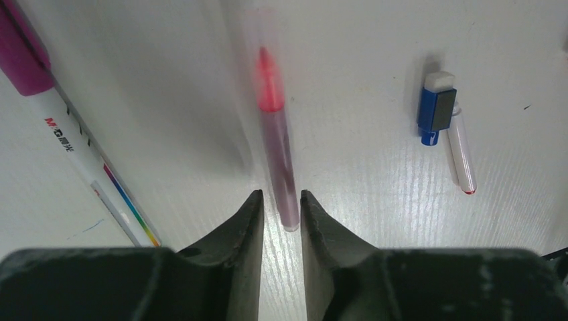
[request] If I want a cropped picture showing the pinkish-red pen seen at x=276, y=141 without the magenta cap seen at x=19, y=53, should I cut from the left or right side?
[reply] left
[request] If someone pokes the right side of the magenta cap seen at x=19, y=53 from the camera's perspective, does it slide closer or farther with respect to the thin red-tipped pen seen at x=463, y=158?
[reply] farther
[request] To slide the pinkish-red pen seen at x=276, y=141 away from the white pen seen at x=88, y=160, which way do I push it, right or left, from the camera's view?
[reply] right
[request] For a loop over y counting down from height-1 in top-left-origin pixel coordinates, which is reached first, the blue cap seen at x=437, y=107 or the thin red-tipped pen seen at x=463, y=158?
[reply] the thin red-tipped pen
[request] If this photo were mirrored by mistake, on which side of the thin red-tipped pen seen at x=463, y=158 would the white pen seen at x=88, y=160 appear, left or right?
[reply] right
